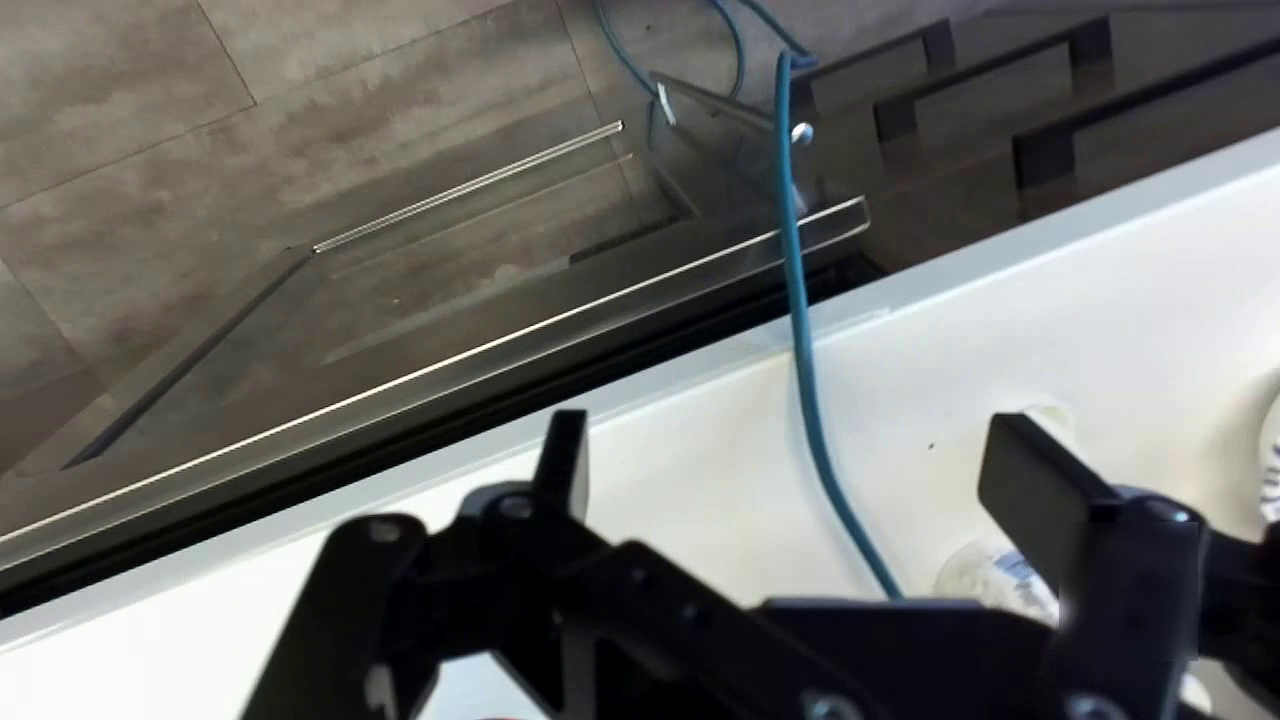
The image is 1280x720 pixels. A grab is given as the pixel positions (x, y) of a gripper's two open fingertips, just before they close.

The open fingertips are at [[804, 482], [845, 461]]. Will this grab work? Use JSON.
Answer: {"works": true}

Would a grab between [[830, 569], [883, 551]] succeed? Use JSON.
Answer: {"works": false, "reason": "off_balance"}

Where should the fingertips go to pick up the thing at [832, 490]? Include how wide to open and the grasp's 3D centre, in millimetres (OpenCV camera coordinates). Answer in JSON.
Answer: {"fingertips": [[798, 487], [854, 465]], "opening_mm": 30, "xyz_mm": [92, 58, 374]}

